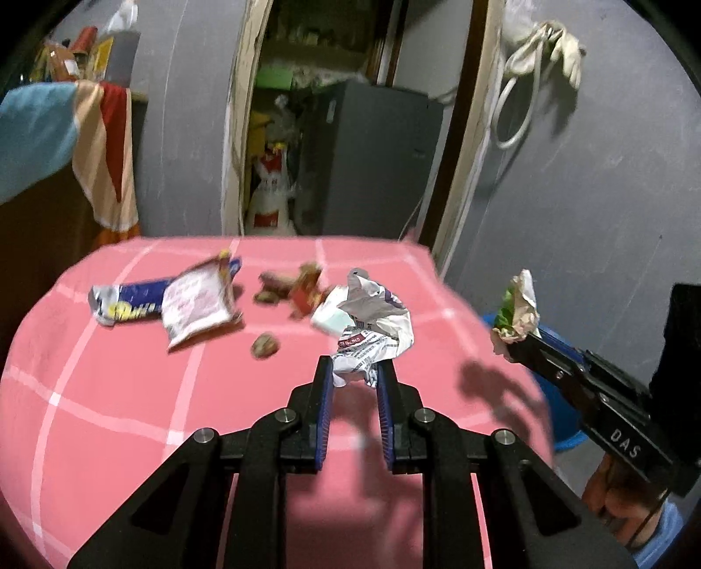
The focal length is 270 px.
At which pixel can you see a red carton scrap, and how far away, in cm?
(306,289), 23.0 cm

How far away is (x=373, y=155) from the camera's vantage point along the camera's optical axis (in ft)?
3.267

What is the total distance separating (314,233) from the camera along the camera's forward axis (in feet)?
4.019

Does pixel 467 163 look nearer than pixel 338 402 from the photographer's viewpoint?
No

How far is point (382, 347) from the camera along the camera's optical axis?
0.379 ft

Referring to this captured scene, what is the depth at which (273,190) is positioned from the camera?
1428 mm

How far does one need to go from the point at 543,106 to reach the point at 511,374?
34.58 inches

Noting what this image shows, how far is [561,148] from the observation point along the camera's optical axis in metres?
0.520

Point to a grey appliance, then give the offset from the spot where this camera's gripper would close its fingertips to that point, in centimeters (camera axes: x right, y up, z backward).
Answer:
[368,157], offset (6.6, 59.3, -86.2)

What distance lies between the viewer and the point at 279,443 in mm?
68

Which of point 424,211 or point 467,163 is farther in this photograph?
point 424,211

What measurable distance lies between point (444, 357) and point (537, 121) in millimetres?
874

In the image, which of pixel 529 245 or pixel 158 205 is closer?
pixel 158 205

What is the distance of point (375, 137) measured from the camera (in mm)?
948

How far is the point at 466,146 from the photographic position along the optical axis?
0.738 metres

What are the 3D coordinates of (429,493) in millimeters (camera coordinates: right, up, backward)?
(19, -50, -52)

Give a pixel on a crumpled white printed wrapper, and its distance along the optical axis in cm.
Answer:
[377,324], 11.9 cm

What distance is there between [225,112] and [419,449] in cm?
67.8

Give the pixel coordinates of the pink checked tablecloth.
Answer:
(131,416)

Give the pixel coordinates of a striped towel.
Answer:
[105,149]

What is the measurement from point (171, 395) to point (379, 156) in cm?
110.7

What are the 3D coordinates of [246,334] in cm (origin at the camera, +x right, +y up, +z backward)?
(-8.2, -3.1, -19.7)
